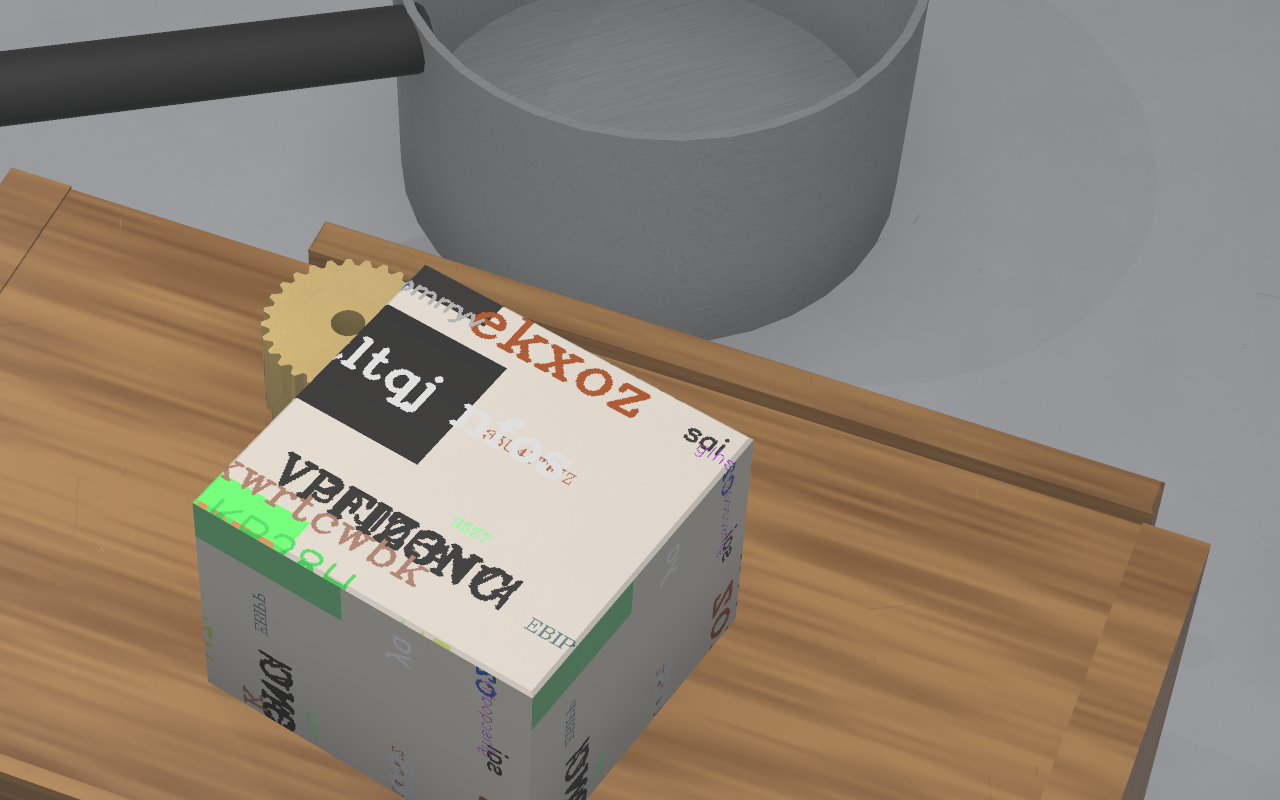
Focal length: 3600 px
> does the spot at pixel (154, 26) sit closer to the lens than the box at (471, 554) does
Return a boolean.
False
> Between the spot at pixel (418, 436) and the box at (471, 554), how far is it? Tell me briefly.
Estimated: 32 millimeters.
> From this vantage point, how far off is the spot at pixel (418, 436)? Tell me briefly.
Roughly 730 millimeters from the viewpoint.
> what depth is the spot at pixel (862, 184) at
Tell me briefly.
It's 1133 millimeters away.
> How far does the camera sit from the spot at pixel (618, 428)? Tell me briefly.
The depth is 734 millimeters.
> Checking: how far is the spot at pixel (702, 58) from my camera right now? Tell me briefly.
1224 millimeters or so.
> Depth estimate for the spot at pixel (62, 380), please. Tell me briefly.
It's 818 millimeters away.
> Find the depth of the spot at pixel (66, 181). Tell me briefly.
About 1181 millimeters from the camera.
